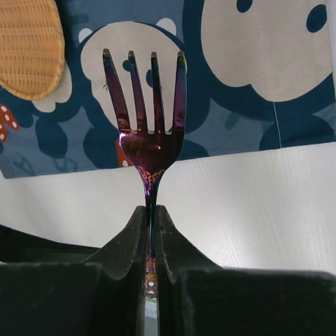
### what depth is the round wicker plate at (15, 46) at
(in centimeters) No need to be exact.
Roughly 36 cm from the viewpoint.

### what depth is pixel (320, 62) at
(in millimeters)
Close to 226 mm.

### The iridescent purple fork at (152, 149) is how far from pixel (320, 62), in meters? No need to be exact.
Looks like 0.18 m.

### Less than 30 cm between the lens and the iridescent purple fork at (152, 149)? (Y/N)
Y

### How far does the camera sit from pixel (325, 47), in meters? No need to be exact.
Around 0.22 m.

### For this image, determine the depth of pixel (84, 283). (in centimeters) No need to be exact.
3 cm.

